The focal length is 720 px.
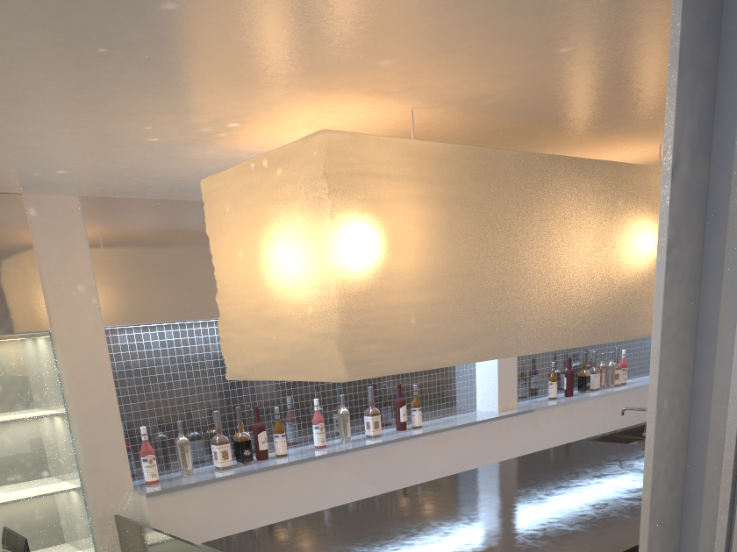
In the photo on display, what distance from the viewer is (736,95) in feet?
2.56

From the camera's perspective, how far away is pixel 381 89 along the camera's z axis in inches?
58.1

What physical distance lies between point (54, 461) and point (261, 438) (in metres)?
0.72

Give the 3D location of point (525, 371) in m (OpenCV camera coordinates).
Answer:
(0.75, 0.43, 3.58)

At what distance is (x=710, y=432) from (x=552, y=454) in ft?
5.80

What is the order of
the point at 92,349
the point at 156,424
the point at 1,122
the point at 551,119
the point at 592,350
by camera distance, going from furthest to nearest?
the point at 592,350 > the point at 156,424 > the point at 92,349 > the point at 551,119 > the point at 1,122

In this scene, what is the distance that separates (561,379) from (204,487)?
7.09 feet

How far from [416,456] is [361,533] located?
1.16 metres

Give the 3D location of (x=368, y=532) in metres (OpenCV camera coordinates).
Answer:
(0.00, 0.58, 1.66)

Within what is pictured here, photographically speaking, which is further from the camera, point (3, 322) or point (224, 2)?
point (3, 322)

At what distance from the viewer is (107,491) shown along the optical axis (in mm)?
2079

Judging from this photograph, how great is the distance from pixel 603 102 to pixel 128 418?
5.03 feet

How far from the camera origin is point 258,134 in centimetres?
170

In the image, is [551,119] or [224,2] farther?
[551,119]

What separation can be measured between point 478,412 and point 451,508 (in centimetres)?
149

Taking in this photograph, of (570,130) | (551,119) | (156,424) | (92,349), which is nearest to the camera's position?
(551,119)

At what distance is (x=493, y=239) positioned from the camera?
1695 millimetres

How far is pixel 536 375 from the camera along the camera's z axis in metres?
3.63

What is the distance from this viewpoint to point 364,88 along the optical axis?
1.46 m

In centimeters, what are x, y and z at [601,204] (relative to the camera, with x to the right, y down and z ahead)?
(56, -15, 196)

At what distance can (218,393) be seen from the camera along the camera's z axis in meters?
2.50

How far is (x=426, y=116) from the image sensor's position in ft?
5.55

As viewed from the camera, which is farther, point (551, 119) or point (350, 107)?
point (551, 119)
